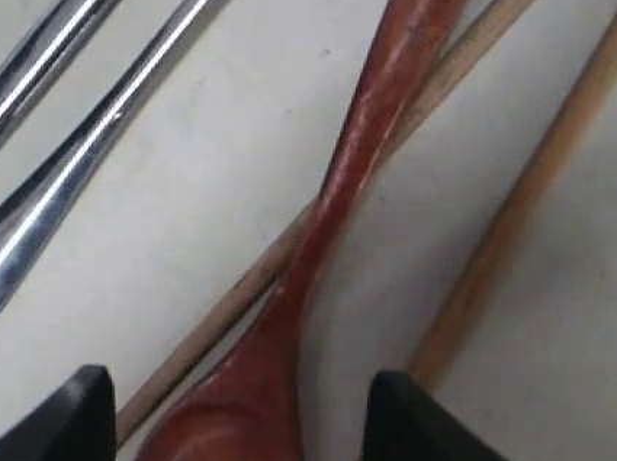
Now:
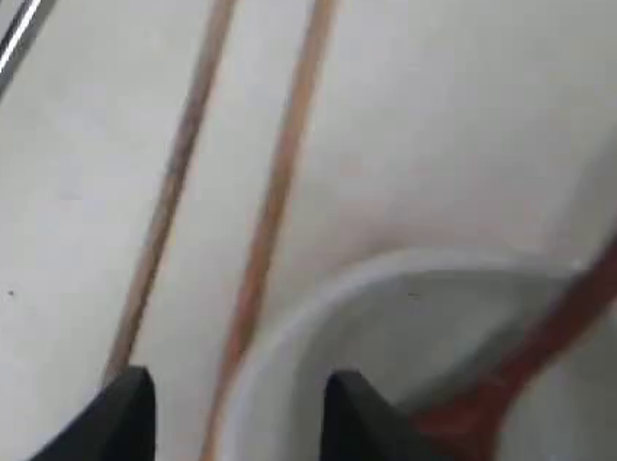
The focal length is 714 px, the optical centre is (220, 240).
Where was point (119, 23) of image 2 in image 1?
[305, 34]
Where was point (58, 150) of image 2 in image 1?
[191, 201]
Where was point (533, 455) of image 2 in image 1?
out of view
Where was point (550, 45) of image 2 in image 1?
out of view
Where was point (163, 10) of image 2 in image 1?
[373, 22]
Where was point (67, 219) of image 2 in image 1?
[190, 297]
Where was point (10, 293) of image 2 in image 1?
hidden
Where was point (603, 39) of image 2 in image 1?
out of view
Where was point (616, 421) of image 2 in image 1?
out of view
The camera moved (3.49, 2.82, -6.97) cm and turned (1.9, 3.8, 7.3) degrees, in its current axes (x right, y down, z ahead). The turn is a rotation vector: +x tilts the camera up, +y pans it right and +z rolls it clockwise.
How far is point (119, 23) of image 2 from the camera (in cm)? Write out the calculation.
Same point in image 1: (305, 34)
Lens distortion: small
With the camera's turn undone = (305, 34) rotated by (-1.9, -3.8, -7.3) degrees = (232, 54)
Parallax in x = 232 − 119 = 113 px
Pixels from centre = 232 − 220 = 12 px
Depth = (focal length × move right − pixels from centre × move ahead) / parallax = (714 × 3.49 − 12 × (-6.97)) / 113 = (2491.86 − (-83.64)) / 113 = 2575.5 / 113 = 22.8 cm
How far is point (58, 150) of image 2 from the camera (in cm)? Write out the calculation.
Same point in image 1: (191, 201)
Lens distortion: small
With the camera's turn undone = (191, 201) rotated by (-1.9, -3.8, -7.3) degrees = (140, 232)
Parallax in x = 140 − 58 = 82 px
Pixels from centre = 140 − 220 = -80 px
Depth = (focal length × move right − pixels from centre × move ahead) / parallax = (714 × 3.49 − (-80) × (-6.97)) / 82 = (2491.86 − 557.6) / 82 = 1934.26 / 82 = 23.6 cm
